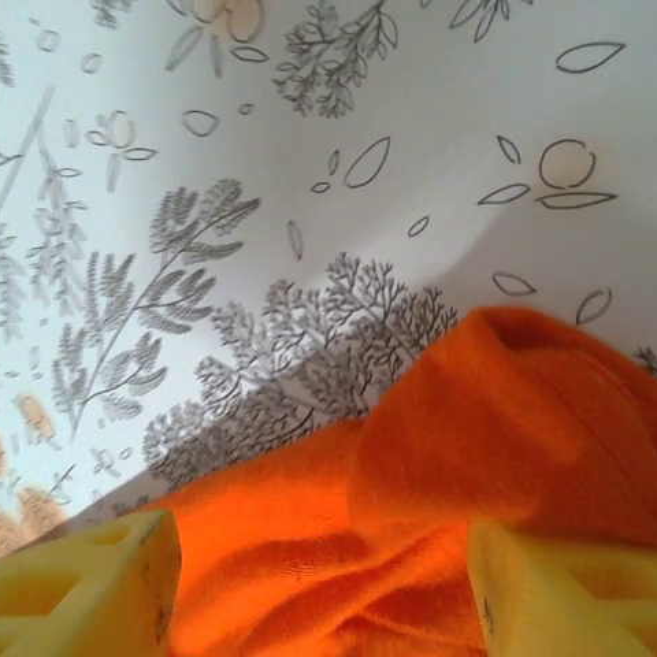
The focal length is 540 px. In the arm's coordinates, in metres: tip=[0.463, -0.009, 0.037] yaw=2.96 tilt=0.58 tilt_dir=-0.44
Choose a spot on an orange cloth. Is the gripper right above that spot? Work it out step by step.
Orange cloth: at (323, 546)
Where the gripper would land: (343, 510)
Error right in the image ~ -0.009 m
Error up in the image ~ -0.017 m
Image right, in the arm's axes = (cos(yaw), sin(yaw)) = (cos(2.96), sin(2.96)) = (-0.984, 0.181)
Image up, in the arm's axes = (-sin(yaw), cos(yaw)) = (-0.181, -0.984)
Move = error right * image right + error up * image up = -0.009 * (-0.984, 0.181) + (-0.017) * (-0.181, -0.984) = (0.012, 0.015) m
Target = tip + move = (0.463, -0.009) + (0.012, 0.015) = (0.475, 0.006) m
Length of the move = sqrt(0.012**2 + 0.015**2) = 0.019 m
Lined up (within 0.02 m)? 0.019 < 0.02, so yes
